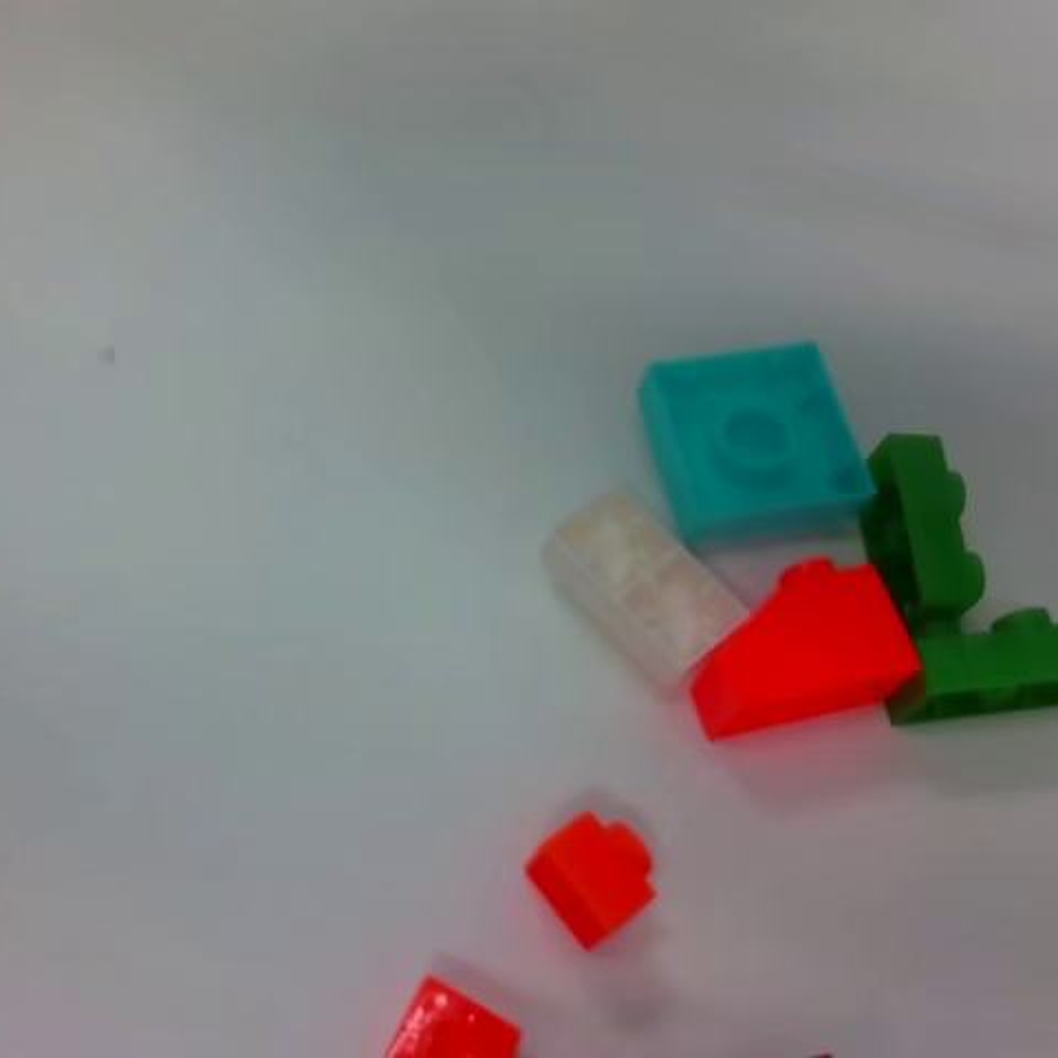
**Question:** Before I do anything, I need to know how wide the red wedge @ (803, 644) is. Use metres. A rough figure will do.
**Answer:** I'd say 0.02 metres.

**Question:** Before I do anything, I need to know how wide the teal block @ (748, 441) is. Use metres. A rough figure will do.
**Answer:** I'd say 0.03 metres.

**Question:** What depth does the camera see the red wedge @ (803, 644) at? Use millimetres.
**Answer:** Roughly 211 millimetres.

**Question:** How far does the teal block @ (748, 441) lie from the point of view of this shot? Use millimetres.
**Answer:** About 231 millimetres from the camera.

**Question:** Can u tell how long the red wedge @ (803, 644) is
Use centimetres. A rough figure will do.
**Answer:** Estimated 3 centimetres.

